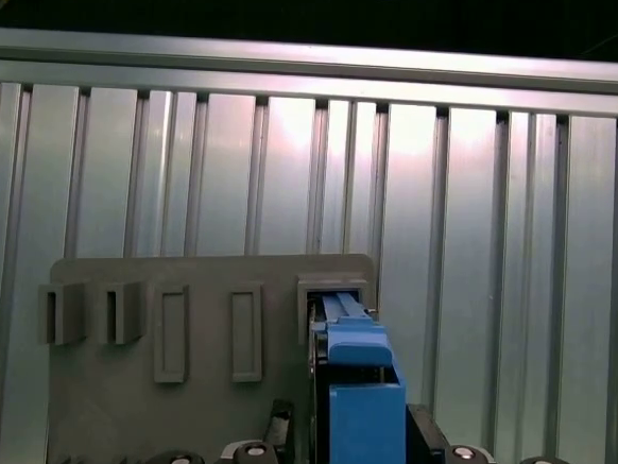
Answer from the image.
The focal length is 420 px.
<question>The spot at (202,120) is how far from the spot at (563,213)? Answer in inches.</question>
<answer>Around 10 inches, point to point.</answer>
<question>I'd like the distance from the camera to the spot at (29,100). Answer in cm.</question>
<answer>Around 28 centimetres.</answer>
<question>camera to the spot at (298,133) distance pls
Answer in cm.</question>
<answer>Estimated at 27 centimetres.</answer>
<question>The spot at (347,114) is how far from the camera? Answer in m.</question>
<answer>0.27 metres or so.</answer>
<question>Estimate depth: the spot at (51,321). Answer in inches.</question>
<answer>10 inches.</answer>
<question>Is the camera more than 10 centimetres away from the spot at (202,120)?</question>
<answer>yes</answer>
